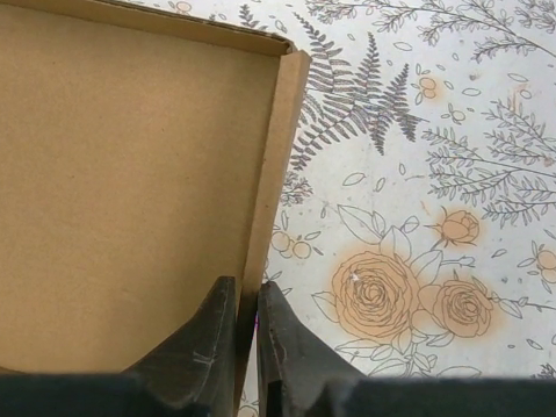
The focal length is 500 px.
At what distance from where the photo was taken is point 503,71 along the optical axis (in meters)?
0.292

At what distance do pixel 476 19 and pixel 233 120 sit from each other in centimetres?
21.5

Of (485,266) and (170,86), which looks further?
(485,266)

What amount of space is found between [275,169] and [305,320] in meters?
0.105

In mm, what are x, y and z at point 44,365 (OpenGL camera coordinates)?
(-83, -55, -170)

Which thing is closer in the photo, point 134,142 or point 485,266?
point 134,142

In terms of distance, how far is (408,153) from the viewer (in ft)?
0.853

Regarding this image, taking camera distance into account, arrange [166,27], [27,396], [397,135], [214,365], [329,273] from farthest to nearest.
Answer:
[397,135]
[329,273]
[166,27]
[214,365]
[27,396]

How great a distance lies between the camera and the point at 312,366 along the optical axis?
0.271 ft

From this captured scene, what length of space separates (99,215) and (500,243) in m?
0.186

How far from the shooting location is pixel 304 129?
25.7 cm

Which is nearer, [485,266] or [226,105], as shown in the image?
[226,105]

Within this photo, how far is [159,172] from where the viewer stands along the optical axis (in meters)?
0.160

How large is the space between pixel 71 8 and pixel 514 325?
8.59 inches

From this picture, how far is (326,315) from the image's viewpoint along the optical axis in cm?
21.9

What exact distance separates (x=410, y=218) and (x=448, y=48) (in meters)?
0.112

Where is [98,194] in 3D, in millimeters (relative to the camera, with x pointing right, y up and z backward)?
(-59, 5, -161)

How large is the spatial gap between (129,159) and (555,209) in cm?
21.2

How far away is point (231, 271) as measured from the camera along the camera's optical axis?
0.164m

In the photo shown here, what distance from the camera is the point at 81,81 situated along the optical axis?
0.156 metres

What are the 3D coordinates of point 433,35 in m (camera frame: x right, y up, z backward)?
(0.088, 0.098, -0.296)

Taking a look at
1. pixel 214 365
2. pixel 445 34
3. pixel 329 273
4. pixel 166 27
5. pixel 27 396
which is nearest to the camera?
pixel 27 396

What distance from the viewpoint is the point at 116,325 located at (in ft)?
0.550
